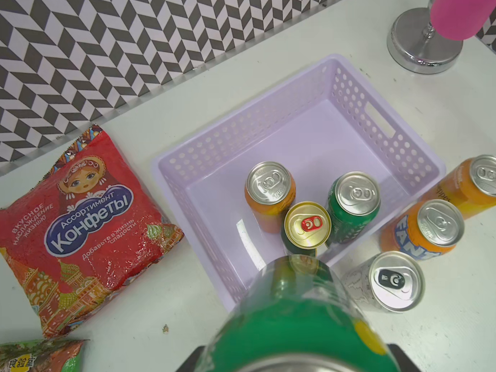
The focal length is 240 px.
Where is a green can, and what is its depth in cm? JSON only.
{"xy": [354, 192], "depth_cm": 29.7}
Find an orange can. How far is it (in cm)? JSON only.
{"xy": [477, 186], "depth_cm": 29.6}
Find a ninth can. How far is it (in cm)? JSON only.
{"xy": [424, 233], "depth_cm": 27.9}
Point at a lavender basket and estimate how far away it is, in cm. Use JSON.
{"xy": [321, 124], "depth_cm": 46.1}
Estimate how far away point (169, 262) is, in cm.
38.1
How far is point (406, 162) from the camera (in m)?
0.394
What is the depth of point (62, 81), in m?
0.398
